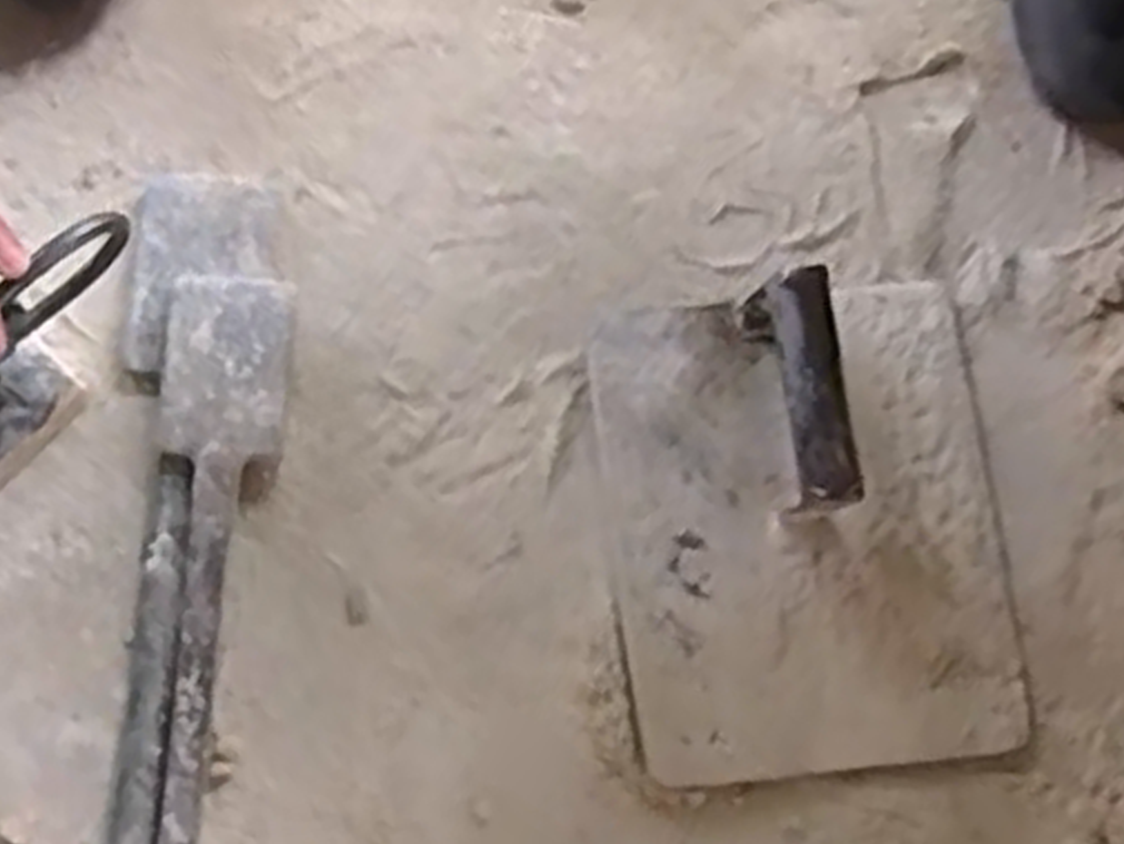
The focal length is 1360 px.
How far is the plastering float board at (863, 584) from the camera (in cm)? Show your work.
Edges: (728, 303), (781, 780)
Physical span ≈ 20.3 cm
Span in pixels = √((781 − 728)² + (780 − 303)²) = 480 px
Depth = focal length × physical span ÷ span in pixels = 1360 × 20.3 ÷ 480 = 57.5 cm
